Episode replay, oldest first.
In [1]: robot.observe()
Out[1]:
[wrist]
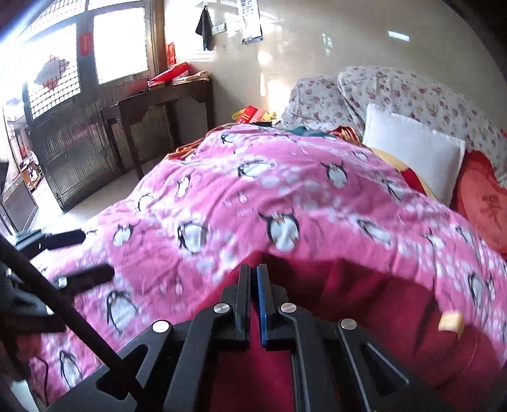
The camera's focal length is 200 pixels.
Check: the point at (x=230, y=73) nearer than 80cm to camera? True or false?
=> False
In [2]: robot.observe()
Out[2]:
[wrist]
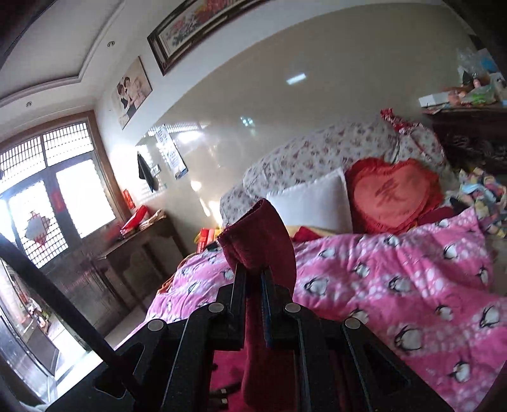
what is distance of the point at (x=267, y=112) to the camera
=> In camera coordinates, the point at (x=267, y=112) has a depth of 113.5cm.
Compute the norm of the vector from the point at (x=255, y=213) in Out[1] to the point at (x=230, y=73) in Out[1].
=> A straight line from the point at (x=255, y=213) in Out[1] to the point at (x=230, y=73) in Out[1] would be 153.7cm long.
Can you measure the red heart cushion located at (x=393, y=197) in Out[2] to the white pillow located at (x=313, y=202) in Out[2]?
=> The 3D distance between the red heart cushion located at (x=393, y=197) in Out[2] and the white pillow located at (x=313, y=202) in Out[2] comes to 33.9cm.
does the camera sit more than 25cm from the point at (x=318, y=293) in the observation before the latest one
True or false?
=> False
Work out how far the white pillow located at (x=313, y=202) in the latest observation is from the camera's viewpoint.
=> The z-distance from the camera to the white pillow located at (x=313, y=202) in the latest observation is 78.6cm.
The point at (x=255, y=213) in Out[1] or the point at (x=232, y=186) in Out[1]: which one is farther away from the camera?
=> When the point at (x=255, y=213) in Out[1] and the point at (x=232, y=186) in Out[1] are compared by camera distance, the farther is the point at (x=232, y=186) in Out[1].
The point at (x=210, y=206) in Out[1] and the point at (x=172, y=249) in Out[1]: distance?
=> The point at (x=172, y=249) in Out[1] lies at a distance from the point at (x=210, y=206) in Out[1] of about 7.2cm.
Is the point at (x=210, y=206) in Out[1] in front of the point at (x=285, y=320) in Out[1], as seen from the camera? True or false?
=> False
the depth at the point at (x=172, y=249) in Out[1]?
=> The point at (x=172, y=249) in Out[1] is at a depth of 23.1cm.
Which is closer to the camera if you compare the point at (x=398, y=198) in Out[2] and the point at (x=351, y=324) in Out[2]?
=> When the point at (x=398, y=198) in Out[2] and the point at (x=351, y=324) in Out[2] are compared by distance to the camera, the closer is the point at (x=351, y=324) in Out[2].
